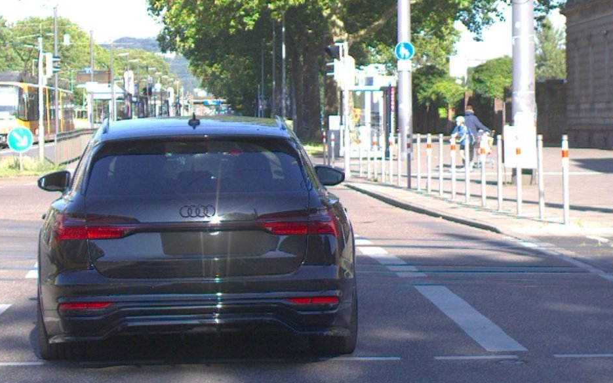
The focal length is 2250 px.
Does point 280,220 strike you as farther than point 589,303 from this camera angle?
No

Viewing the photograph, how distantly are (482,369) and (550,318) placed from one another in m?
2.96

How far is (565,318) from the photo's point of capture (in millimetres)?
15517

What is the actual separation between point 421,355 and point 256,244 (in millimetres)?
1815

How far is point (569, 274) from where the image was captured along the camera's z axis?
19.2m

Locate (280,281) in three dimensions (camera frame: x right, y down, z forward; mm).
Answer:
(-143, 483, 12158)

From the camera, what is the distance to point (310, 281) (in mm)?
12066

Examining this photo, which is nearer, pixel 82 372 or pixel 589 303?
pixel 82 372

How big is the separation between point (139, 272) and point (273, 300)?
74cm

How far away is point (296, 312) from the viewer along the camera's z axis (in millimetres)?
12156

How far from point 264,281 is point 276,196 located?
1.51 feet

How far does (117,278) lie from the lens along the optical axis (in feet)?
39.6

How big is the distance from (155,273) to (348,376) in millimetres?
1229

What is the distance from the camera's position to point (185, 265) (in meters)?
12.1

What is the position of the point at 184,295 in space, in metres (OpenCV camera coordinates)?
(-0.65, 0.55, 12.04)

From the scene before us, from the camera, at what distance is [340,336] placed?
12.2 metres

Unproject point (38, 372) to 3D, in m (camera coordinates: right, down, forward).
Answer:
(-1.53, 1.02, 12.87)

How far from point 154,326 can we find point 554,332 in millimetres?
3462

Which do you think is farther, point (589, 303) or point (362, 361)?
point (589, 303)

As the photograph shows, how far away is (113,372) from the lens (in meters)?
12.5

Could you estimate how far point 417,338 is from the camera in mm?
14310
